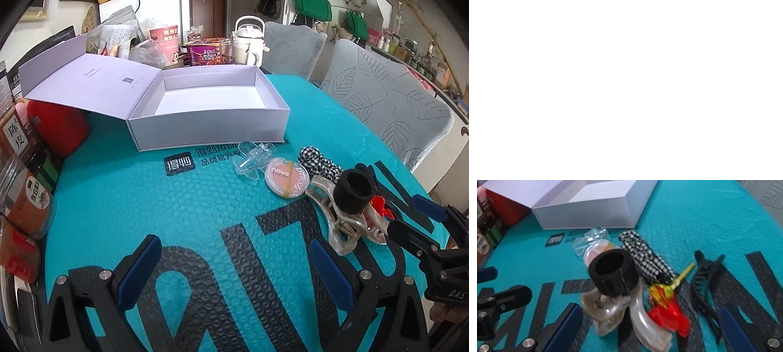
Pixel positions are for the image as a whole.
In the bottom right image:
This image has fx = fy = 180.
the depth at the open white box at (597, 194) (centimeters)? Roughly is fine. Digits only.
42
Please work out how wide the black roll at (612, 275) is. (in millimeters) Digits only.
40
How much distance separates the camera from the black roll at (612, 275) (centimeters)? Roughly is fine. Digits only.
14
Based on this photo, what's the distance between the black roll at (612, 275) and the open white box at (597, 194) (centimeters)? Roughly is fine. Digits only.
33
